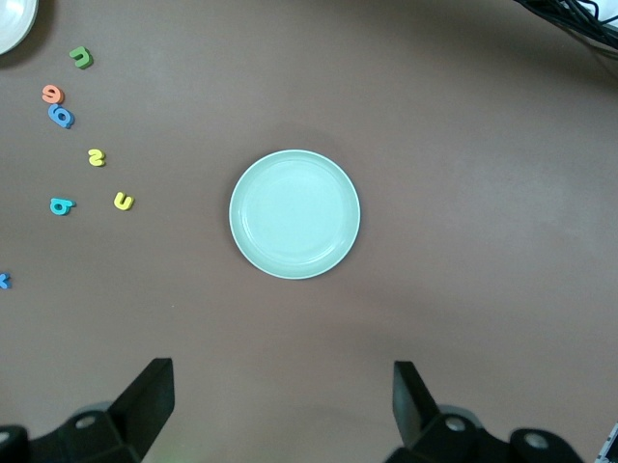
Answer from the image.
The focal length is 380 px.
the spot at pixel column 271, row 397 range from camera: 64.5 cm.
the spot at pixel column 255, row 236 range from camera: 59.1 cm.
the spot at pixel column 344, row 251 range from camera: 58.8 cm.
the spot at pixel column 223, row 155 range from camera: 57.4 cm.
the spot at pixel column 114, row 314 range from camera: 61.1 cm.
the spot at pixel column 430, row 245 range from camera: 61.0 cm.
